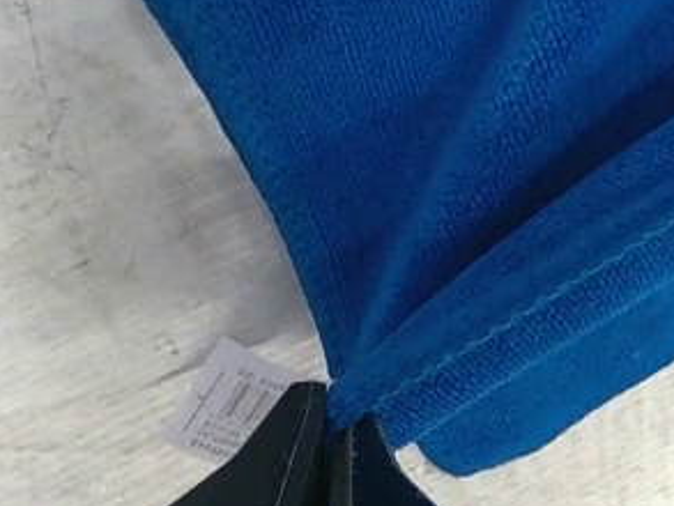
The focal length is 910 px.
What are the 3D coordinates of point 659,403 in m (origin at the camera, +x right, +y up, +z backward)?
(0.084, -0.039, -0.233)

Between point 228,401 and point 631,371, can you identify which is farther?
point 631,371

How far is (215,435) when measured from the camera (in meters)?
0.191

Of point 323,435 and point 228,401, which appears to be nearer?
point 323,435

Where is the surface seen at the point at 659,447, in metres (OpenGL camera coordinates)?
(0.087, -0.053, -0.240)

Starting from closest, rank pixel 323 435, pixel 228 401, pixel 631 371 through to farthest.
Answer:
pixel 323 435 → pixel 228 401 → pixel 631 371

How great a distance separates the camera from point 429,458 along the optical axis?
0.699 feet

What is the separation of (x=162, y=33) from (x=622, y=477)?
0.556ft

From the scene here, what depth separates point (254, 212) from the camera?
171 millimetres

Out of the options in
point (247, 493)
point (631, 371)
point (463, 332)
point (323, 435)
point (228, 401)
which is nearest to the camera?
point (247, 493)

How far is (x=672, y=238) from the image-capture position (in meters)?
0.178

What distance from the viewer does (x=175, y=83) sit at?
0.156 meters

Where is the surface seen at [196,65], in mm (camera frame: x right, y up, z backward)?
(-23, 31, -151)

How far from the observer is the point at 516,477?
228 millimetres

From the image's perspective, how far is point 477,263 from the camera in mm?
169

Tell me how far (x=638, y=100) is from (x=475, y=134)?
0.119 feet

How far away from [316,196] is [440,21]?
0.124 feet

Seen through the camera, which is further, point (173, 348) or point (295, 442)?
point (173, 348)

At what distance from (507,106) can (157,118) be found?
0.209 feet

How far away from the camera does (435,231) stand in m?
0.176

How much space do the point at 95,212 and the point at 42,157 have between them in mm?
13

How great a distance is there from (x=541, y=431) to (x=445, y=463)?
26 mm

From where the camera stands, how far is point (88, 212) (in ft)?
0.527
